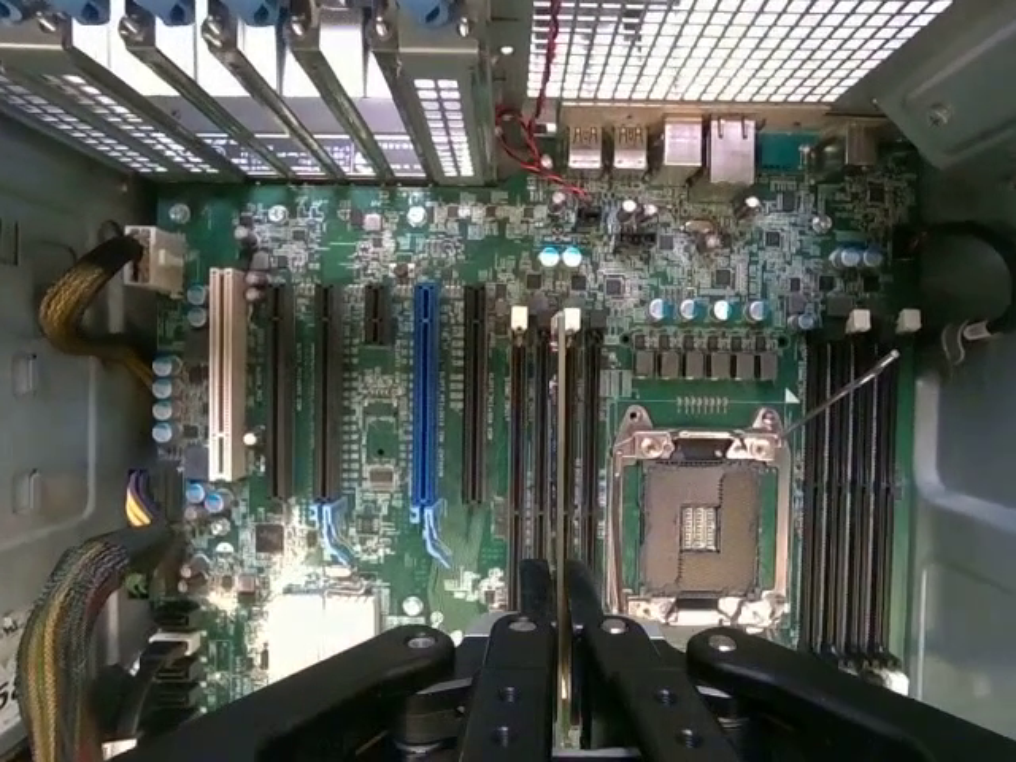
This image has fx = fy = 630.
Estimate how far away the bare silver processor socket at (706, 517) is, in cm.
27.0
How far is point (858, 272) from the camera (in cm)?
26.3
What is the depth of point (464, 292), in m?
0.260
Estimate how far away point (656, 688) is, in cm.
8.6
